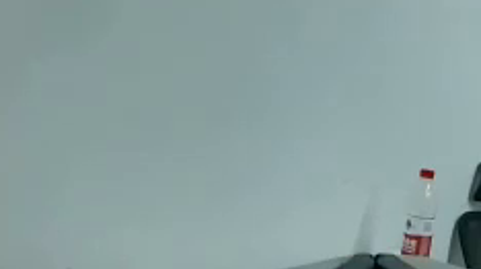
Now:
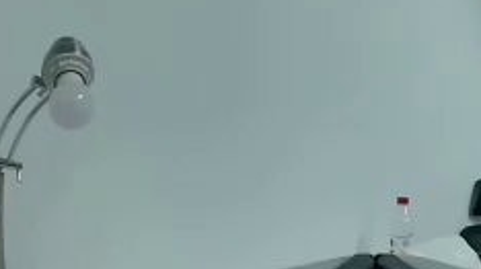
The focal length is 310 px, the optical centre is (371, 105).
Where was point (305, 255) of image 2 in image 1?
[301, 234]
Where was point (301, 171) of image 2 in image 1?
[309, 121]
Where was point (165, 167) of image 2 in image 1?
[118, 84]
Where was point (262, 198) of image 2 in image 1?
[255, 150]
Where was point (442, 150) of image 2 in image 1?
[457, 124]
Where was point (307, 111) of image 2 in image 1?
[326, 44]
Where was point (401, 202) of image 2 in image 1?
[425, 175]
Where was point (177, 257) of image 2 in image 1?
[123, 226]
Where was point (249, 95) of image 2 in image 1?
[257, 3]
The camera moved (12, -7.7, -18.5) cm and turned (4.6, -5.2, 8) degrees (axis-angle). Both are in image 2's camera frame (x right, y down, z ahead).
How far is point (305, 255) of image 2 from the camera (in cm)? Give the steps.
In image 1: (301, 234)
Lens distortion: too large to triangulate
Depth: about 71.2 cm
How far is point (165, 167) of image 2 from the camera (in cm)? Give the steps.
In image 1: (118, 84)
Lens distortion: too large to triangulate
Depth: about 53.2 cm
